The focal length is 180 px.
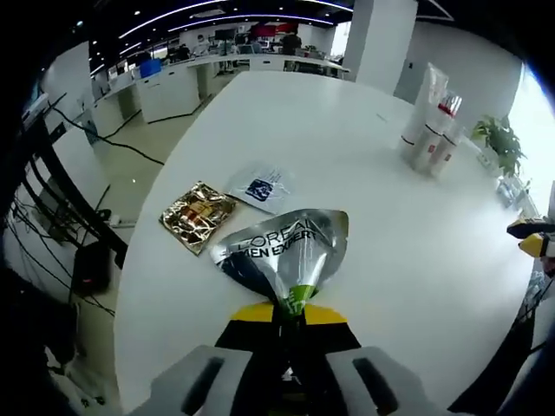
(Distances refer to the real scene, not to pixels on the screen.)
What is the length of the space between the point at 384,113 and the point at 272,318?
0.589 meters

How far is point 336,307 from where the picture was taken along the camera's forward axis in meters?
0.120

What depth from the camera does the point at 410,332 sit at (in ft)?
0.349

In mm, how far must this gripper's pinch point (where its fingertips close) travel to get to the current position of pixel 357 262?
68

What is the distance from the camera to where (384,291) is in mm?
129

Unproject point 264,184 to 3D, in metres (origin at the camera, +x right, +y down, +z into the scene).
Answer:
(-0.022, -0.036, 0.185)

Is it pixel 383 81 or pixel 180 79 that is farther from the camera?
pixel 383 81

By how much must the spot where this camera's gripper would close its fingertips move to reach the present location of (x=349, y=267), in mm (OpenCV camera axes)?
(56, -11, 17)

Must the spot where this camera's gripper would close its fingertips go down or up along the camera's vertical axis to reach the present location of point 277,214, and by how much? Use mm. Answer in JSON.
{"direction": "up", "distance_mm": 55}

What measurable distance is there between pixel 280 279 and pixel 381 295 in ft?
0.295

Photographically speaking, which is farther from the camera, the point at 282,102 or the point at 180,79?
the point at 180,79

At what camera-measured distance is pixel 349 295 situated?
0.415ft

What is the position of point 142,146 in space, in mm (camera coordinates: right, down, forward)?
(-1658, -852, 1514)

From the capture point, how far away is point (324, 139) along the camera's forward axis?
0.257 meters

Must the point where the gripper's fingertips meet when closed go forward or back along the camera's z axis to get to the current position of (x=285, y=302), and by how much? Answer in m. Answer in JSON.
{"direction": "back", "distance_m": 0.026}

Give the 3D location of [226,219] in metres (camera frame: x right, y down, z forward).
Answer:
(-0.051, 0.000, 0.155)

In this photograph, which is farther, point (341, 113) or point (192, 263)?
point (341, 113)

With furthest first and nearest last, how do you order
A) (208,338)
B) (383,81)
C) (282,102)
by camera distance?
(383,81), (282,102), (208,338)

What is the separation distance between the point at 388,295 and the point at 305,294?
82mm

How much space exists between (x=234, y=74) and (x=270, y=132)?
199.97 inches

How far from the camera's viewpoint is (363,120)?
34.7 centimetres

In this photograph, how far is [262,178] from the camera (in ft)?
0.623

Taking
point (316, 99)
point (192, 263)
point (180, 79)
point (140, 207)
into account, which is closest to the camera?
point (192, 263)

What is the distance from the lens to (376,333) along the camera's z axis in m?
0.108

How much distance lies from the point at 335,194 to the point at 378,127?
27.8 cm

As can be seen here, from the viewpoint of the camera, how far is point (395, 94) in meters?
2.290

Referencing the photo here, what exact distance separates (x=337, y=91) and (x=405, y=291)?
0.636m
